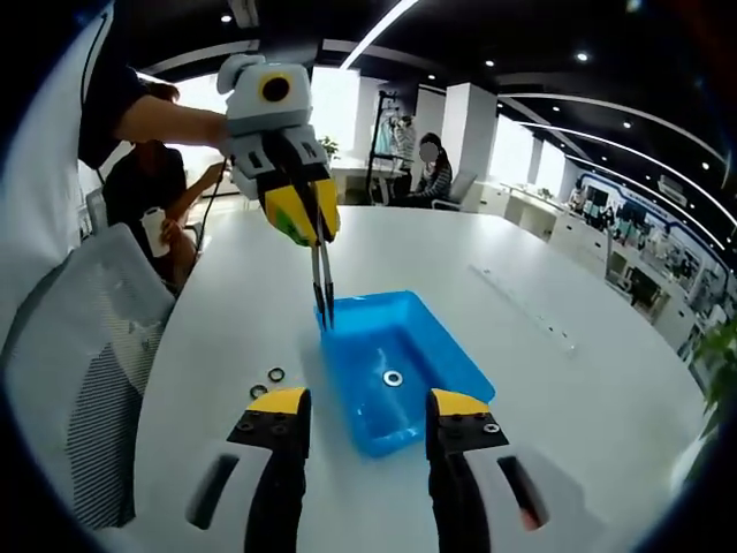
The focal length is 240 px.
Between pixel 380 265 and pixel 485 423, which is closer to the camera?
pixel 485 423

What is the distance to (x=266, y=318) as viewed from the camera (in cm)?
29.9

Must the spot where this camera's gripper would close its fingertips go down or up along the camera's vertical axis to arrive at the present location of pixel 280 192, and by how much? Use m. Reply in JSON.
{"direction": "up", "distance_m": 0.122}

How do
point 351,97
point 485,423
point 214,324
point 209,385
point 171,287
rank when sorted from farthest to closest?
point 351,97 → point 171,287 → point 214,324 → point 209,385 → point 485,423

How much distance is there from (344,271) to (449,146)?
169.20 inches

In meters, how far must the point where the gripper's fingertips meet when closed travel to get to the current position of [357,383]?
0.12

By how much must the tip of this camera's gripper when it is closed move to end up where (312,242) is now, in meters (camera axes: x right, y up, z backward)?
(-0.040, 0.087, -0.023)

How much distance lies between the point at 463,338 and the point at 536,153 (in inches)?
243.42

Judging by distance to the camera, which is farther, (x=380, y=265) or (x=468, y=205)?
(x=468, y=205)

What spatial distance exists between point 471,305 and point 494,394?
22.1 cm

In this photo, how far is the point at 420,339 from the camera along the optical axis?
0.908ft

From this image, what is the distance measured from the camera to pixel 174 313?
0.27 metres

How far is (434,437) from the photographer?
7.4 centimetres

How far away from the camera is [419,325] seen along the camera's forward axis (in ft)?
0.91

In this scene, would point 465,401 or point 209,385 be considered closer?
point 465,401

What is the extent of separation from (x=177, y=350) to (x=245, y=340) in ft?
0.31

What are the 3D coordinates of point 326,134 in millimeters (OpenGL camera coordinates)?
(-721, 2455, -3458)

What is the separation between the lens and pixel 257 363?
235 millimetres

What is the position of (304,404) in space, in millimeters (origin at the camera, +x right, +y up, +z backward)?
(-28, -53, -94)

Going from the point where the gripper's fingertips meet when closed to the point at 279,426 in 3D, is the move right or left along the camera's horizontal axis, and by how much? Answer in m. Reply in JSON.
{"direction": "left", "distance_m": 0.037}

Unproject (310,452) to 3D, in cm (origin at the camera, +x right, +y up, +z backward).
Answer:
(-5.0, -14.2, -16.3)

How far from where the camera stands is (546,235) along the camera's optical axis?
253.7 centimetres

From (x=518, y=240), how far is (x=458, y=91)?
4.10 metres

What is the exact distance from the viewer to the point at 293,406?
89mm

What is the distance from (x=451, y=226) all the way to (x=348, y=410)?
2.327 ft

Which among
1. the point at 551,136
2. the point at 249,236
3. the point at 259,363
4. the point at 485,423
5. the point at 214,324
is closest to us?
the point at 485,423

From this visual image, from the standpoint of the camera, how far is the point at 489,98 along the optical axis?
3.00 m
